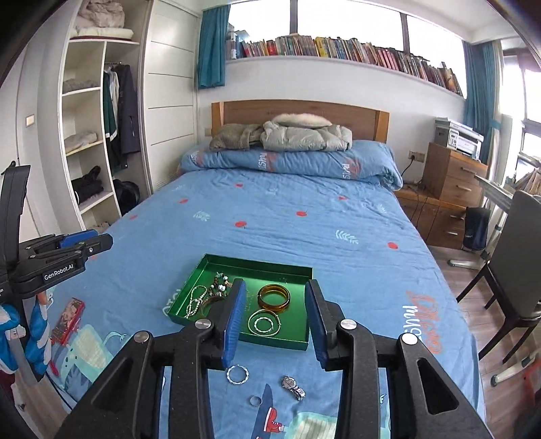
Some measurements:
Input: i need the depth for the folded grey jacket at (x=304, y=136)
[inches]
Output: 48.4 inches.
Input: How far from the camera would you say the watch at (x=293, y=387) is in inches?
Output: 11.3 inches.
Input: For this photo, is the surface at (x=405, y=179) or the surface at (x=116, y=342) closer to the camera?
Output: The surface at (x=116, y=342).
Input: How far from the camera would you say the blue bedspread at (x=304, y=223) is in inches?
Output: 30.9 inches.
